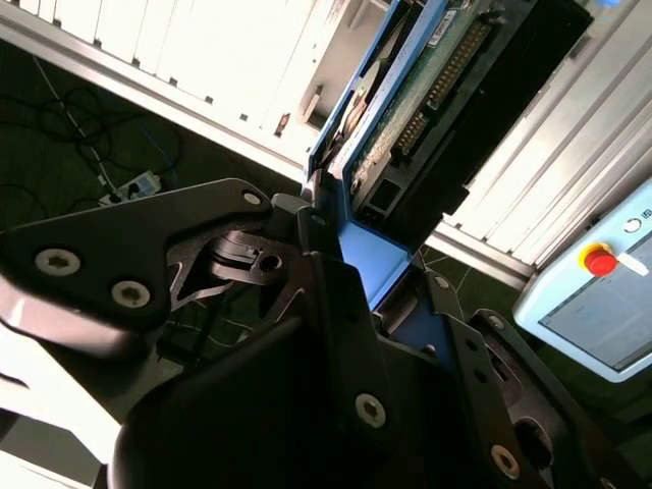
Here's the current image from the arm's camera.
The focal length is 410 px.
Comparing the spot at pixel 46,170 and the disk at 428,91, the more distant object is the spot at pixel 46,170.
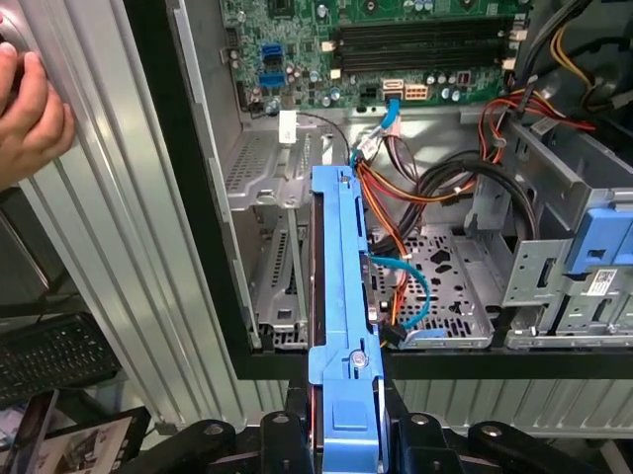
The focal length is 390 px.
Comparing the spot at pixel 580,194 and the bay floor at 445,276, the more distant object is the bay floor at 445,276.
